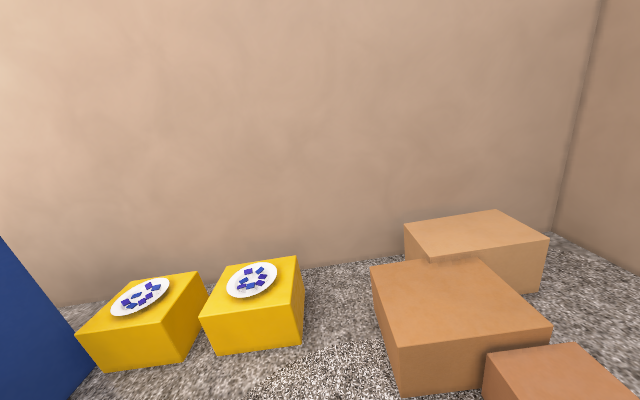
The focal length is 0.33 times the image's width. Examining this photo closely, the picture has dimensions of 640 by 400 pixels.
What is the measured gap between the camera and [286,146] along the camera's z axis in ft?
4.38

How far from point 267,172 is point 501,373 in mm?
1303

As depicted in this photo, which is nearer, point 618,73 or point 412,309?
point 412,309

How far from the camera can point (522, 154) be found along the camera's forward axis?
1380 mm

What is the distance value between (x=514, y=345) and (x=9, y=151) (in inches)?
101.93

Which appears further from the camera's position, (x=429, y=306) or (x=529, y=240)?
(x=529, y=240)

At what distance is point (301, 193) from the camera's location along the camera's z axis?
4.726ft

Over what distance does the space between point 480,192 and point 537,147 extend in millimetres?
391

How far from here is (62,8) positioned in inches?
42.58

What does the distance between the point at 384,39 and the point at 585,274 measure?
63.42 inches

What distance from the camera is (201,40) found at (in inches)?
44.82

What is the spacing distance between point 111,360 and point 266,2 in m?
1.88

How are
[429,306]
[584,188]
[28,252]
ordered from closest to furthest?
[429,306], [584,188], [28,252]

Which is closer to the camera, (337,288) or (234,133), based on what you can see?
(234,133)

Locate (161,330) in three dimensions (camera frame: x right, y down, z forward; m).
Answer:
(-0.726, 0.598, 1.053)

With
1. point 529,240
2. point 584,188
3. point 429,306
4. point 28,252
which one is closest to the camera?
point 429,306

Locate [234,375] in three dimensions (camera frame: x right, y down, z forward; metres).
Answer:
(-0.385, 0.791, 1.036)

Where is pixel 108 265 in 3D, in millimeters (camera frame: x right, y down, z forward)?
(-1475, 457, 1604)

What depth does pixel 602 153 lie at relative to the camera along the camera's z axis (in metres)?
1.21

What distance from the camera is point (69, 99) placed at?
1222 mm

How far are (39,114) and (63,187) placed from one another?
1.367 ft

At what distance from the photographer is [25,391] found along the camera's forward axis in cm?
93.1

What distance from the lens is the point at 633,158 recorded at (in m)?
1.09
